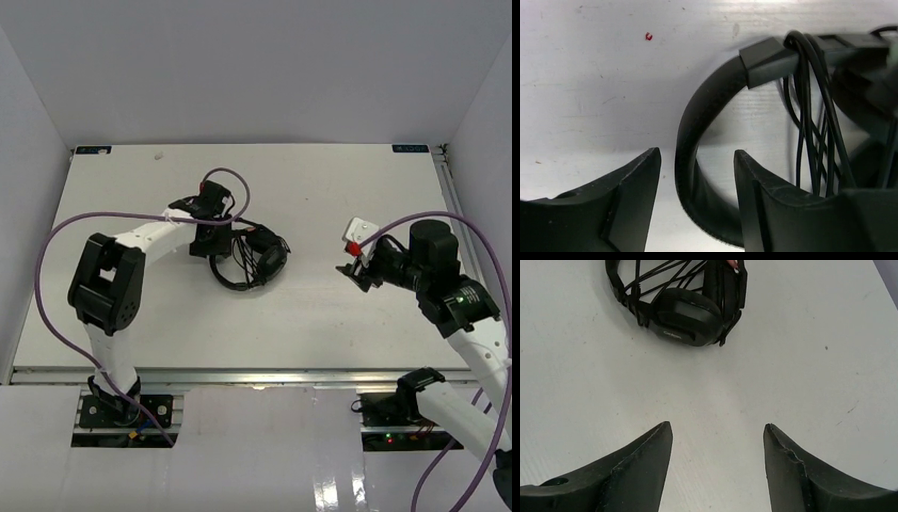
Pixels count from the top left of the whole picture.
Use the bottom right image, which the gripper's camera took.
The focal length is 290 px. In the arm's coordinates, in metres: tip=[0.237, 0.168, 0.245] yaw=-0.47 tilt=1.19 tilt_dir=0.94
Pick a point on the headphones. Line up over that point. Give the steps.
Headphones: pixel (682, 275)
Spot straight below the gripper: (653, 459)
Gap right in the picture ≈ 0.018 m
Gap up in the picture ≈ 0.260 m
Picture right, in the arm's axes = (cos(yaw), sin(yaw)) = (cos(-0.47), sin(-0.47)) = (0.892, -0.453)
Picture up, in the arm's axes = (-sin(yaw), cos(yaw)) = (0.453, 0.892)
Move = gap right × picture right + gap up × picture up = 0.018 × (0.892, -0.453) + 0.260 × (0.453, 0.892) = (0.134, 0.224) m
New position = tip + move = (0.237, 0.168) + (0.134, 0.224) = (0.371, 0.392) m
Length of the move = √(0.134² + 0.224²) = 0.261 m
Already lined up (within 0.02 m)? 0.261 ≥ 0.02, so no
